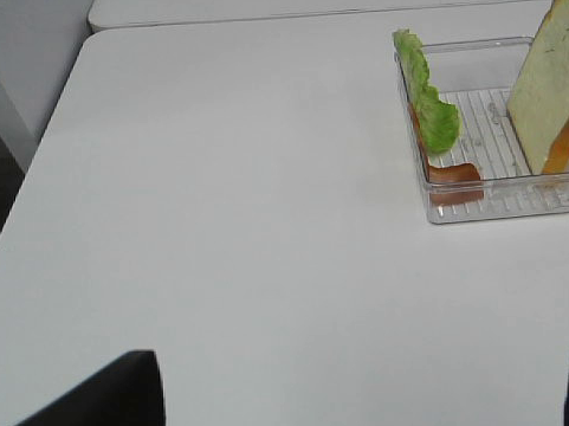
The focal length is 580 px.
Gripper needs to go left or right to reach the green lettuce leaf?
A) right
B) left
A) right
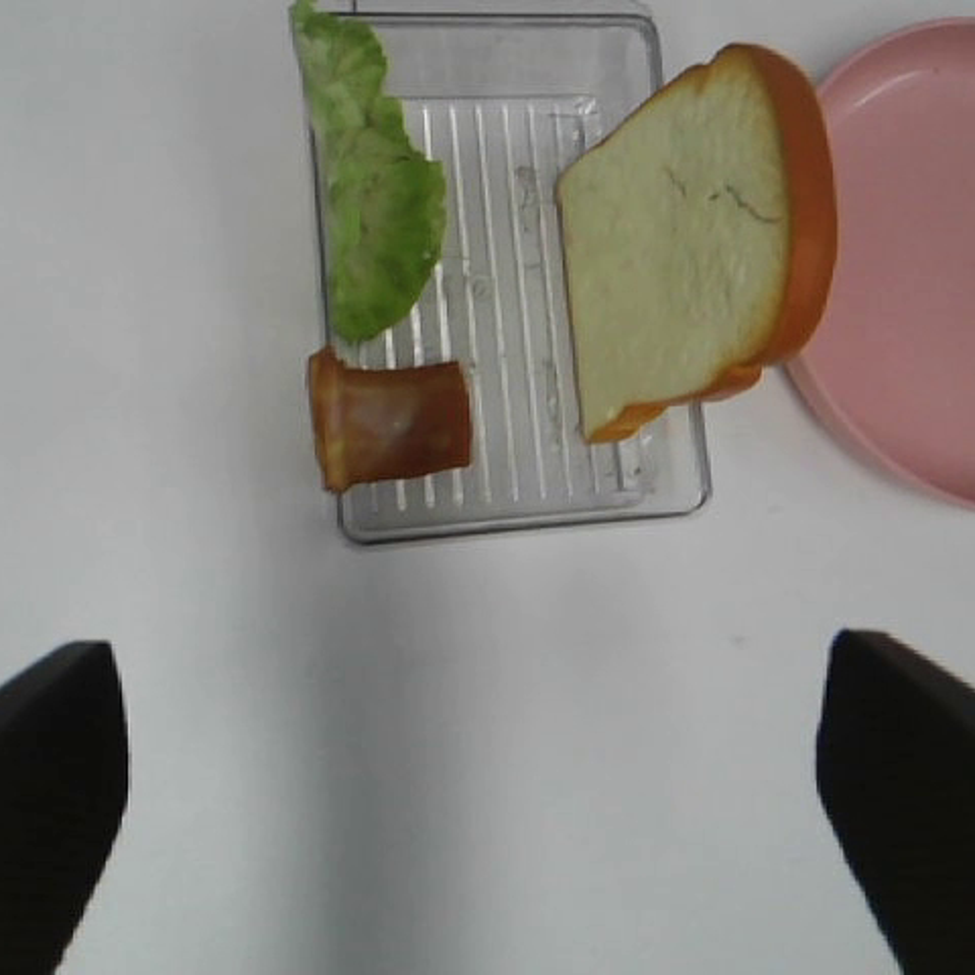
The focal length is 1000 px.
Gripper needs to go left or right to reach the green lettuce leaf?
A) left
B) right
A) left
